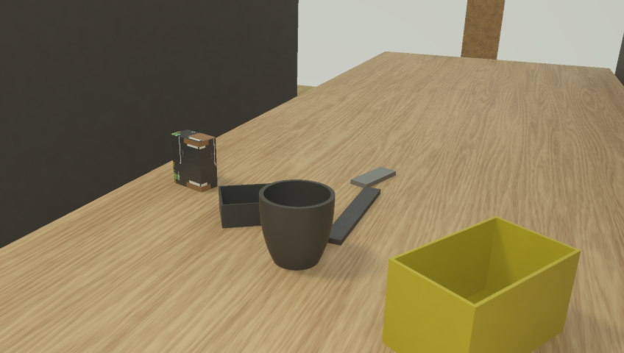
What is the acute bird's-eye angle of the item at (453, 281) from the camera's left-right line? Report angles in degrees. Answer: ~38°
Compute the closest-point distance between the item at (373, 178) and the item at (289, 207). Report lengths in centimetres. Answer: ~17 cm
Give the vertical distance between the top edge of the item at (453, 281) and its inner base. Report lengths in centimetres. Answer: ~7 cm
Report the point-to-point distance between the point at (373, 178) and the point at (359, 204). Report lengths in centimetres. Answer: ~9 cm
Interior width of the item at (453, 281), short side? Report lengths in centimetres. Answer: ~7 cm
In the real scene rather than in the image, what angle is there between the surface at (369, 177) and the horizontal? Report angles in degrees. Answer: ~1°
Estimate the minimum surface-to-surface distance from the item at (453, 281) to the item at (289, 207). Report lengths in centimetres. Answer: ~10 cm
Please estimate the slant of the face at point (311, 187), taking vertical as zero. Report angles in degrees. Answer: ~1°
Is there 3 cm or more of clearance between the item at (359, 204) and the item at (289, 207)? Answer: no
